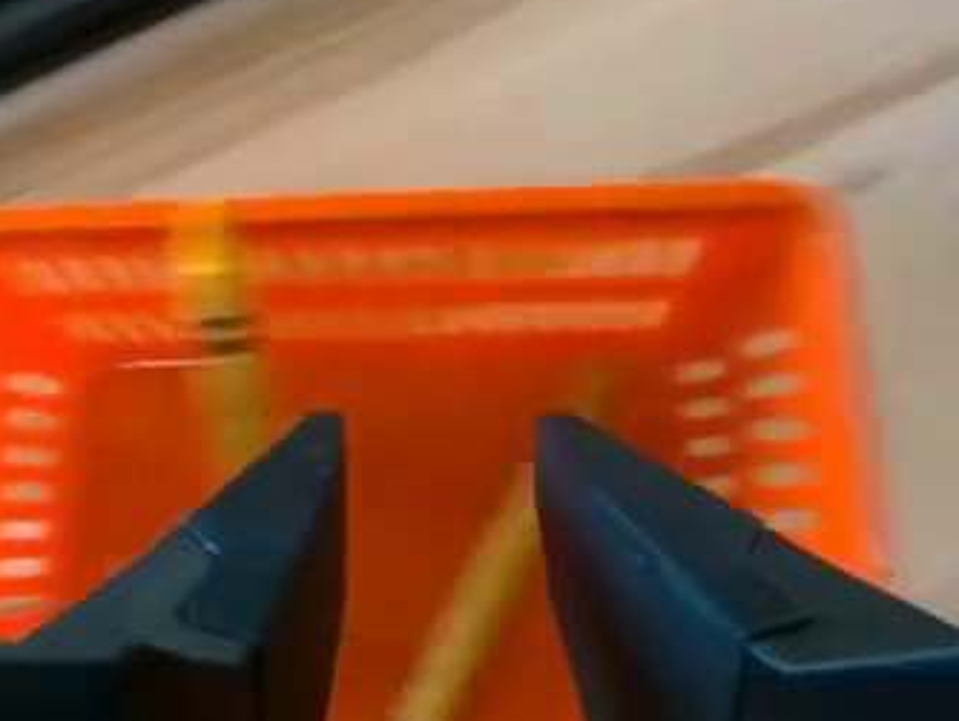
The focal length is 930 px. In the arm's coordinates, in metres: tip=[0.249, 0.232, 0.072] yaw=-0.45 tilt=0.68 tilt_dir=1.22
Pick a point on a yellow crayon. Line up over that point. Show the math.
Yellow crayon: at (457, 630)
Spot straight below the gripper: (451, 521)
Gap right in the picture ~ 0.000 m
Gap up in the picture ~ -0.020 m
Picture right, in the arm's axes = (cos(yaw), sin(yaw)) = (cos(-0.45), sin(-0.45)) = (0.900, -0.435)
Picture up, in the arm's axes = (-sin(yaw), cos(yaw)) = (0.435, 0.900)
Move = gap right * picture right + gap up * picture up = 0.000 * (0.900, -0.435) + (-0.020) * (0.435, 0.900) = (-0.009, -0.018) m
Goal = tip + move = (0.249, 0.232) + (-0.009, -0.018) = (0.240, 0.214) m
Length of the move = sqrt((-0.009)**2 + (-0.018)**2) = 0.02012 m
Lined up already (within 0.02 m)? 0.02012 >= 0.02, so no
